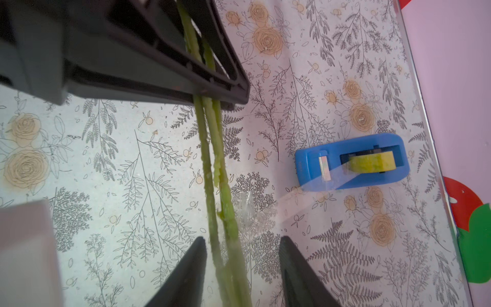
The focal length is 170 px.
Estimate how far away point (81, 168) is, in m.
0.188
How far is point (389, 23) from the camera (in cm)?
28.7
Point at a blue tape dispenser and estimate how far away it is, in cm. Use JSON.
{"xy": [343, 164], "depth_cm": 20.1}
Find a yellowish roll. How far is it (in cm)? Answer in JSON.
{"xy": [379, 162], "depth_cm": 18.0}
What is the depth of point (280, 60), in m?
0.244
